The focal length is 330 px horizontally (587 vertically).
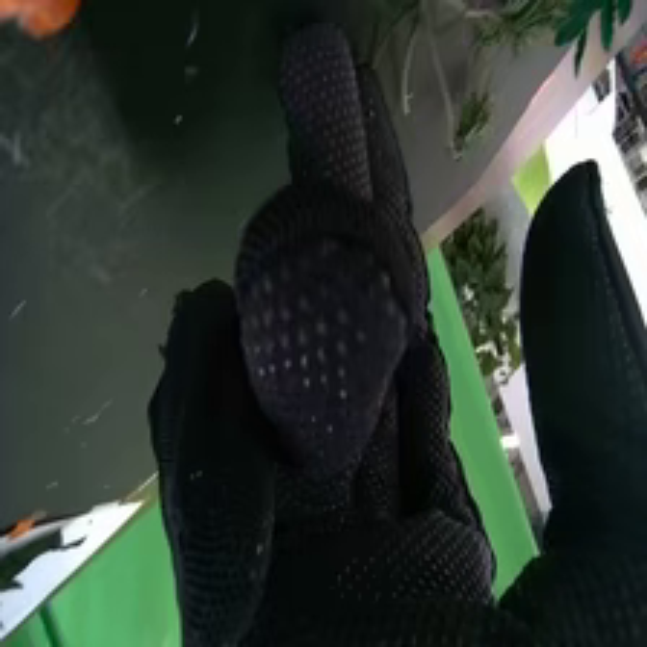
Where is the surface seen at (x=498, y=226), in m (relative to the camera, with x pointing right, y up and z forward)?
(1.599, 0.495, 3.023)

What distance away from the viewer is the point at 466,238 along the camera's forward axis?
9.586ft

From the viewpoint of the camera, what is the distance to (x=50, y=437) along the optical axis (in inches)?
6.01

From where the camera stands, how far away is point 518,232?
2897 mm

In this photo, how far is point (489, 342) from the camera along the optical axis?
3.01 meters

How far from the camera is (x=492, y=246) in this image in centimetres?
296.8

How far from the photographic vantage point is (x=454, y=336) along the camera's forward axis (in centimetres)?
139.6

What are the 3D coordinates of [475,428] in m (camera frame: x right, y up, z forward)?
(0.611, -0.249, 1.337)

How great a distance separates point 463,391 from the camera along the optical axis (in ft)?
4.46

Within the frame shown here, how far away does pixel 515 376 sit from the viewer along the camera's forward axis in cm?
314.2

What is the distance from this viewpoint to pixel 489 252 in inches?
116.28
